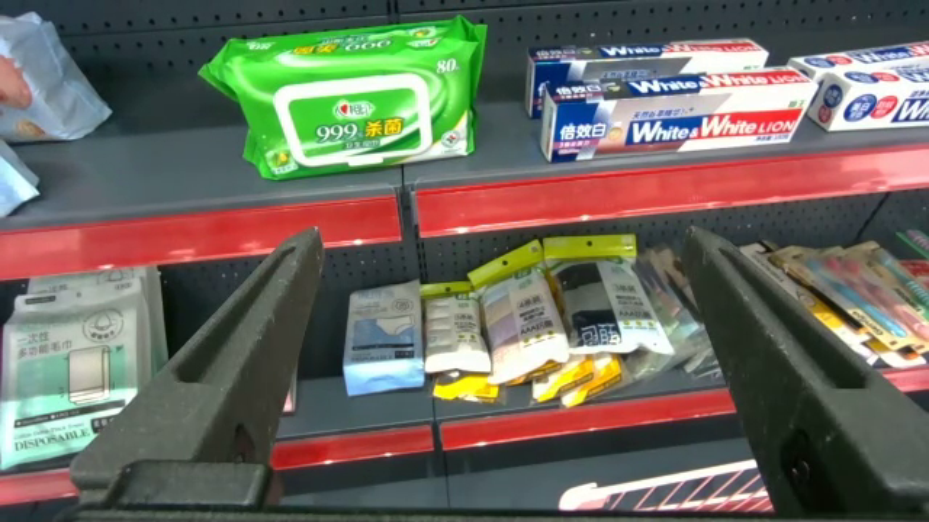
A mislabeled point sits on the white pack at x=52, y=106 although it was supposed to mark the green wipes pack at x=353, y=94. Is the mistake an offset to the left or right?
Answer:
left
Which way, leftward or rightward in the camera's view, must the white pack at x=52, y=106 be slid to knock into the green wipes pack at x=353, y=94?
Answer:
rightward
